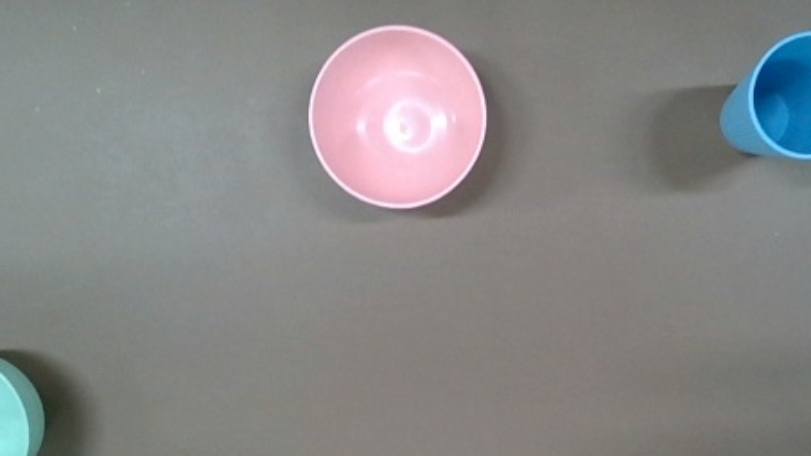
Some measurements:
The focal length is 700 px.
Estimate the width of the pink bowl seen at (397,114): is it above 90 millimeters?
Yes
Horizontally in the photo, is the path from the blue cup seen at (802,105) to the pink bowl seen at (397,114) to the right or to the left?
Left
